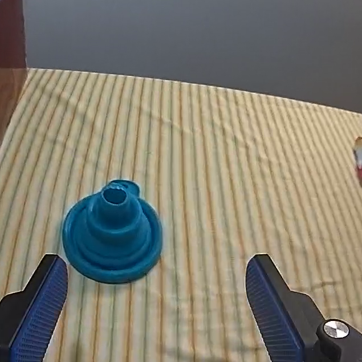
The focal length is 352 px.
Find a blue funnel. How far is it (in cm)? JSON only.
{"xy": [114, 233], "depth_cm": 18.3}
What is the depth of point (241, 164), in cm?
27.1
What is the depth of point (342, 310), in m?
0.192
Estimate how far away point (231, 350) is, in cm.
17.1
